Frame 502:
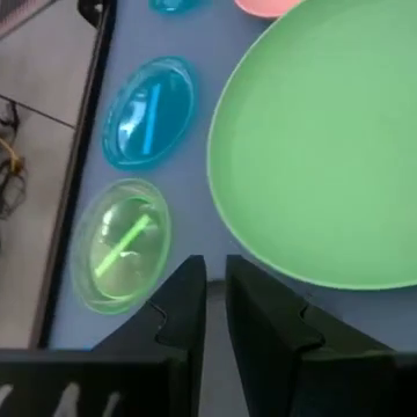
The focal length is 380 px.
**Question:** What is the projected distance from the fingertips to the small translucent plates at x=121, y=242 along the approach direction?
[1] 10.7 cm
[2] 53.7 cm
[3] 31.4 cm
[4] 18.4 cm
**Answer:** 3

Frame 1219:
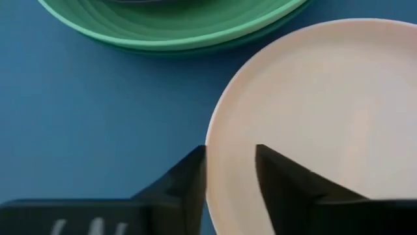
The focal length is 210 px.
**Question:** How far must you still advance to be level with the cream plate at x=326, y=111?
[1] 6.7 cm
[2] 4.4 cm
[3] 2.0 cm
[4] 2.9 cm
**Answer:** 2

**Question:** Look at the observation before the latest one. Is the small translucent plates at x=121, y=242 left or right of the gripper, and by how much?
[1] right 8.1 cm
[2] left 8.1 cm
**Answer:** 2

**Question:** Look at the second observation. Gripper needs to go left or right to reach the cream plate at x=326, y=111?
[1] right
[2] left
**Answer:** 1

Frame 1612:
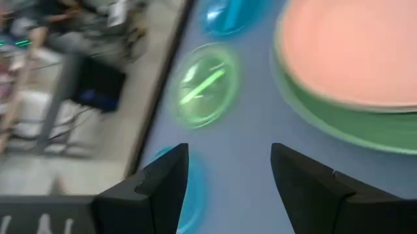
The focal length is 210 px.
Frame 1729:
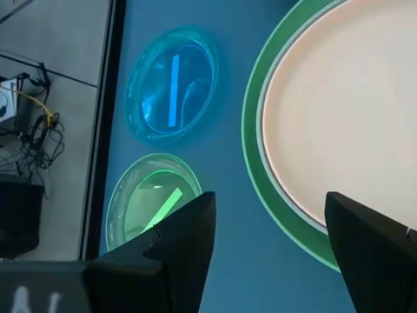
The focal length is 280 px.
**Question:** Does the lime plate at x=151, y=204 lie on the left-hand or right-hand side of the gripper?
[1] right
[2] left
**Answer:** 2

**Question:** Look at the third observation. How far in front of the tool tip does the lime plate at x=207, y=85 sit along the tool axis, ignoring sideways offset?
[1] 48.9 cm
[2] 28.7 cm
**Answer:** 2

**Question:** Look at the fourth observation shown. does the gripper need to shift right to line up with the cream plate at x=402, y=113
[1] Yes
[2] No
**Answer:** 1

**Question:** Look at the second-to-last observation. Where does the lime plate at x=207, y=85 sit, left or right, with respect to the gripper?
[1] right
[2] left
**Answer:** 2

